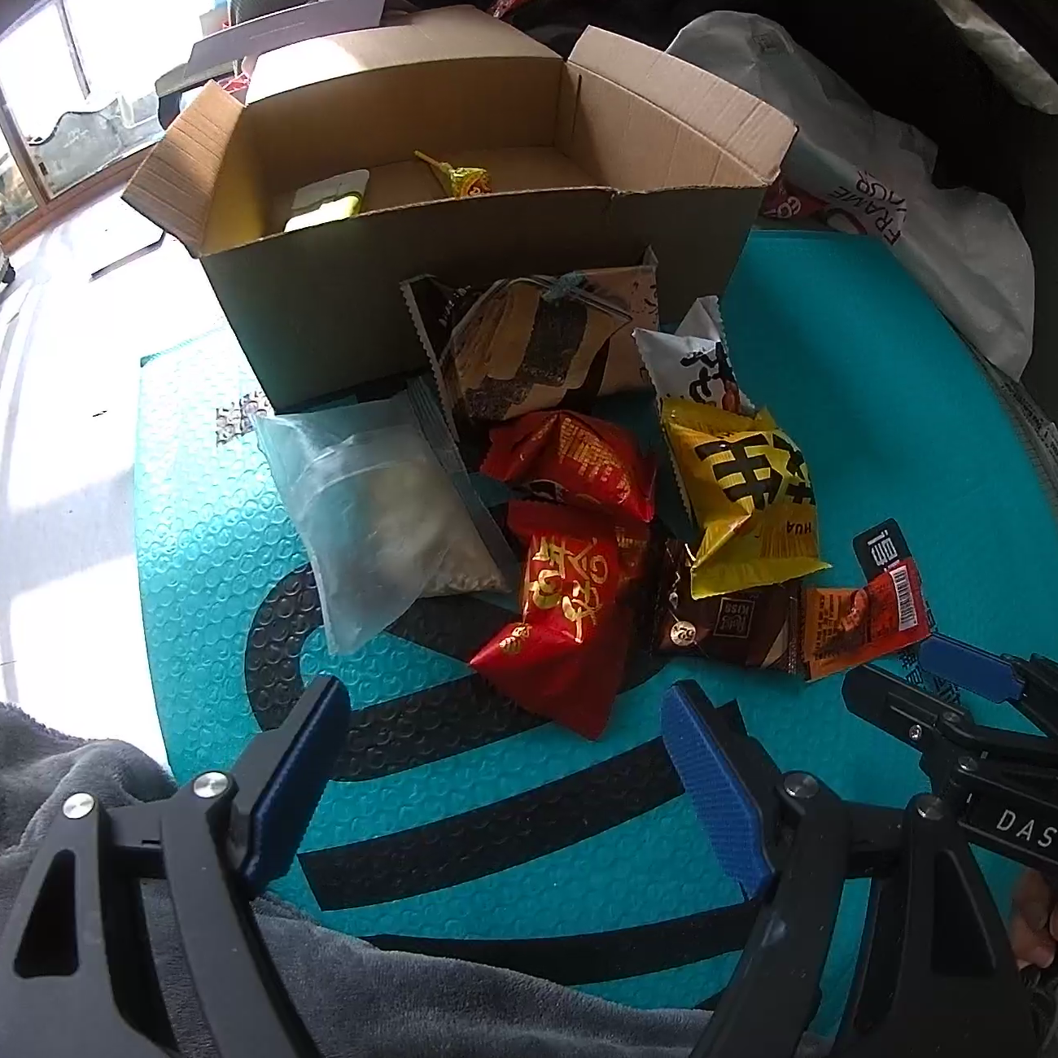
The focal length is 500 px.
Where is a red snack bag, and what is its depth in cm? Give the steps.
Position in the image: (568, 456)
Opposite edges: (490, 439), (654, 478)
Size in the image = √((654 − 490)² + (478 − 439)²) = 169 px
True size ≈ 5.8 cm
Distance from the camera = focal length × true size / size in the image = 500 × 5.8 / 169 = 17.2 cm
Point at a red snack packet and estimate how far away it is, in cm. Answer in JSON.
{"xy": [559, 662], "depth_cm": 15.0}
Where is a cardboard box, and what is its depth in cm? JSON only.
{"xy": [614, 152], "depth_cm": 24.6}
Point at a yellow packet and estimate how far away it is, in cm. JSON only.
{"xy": [745, 479], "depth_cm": 14.8}
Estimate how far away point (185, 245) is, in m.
0.114
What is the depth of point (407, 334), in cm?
18.3
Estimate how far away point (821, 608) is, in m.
0.168
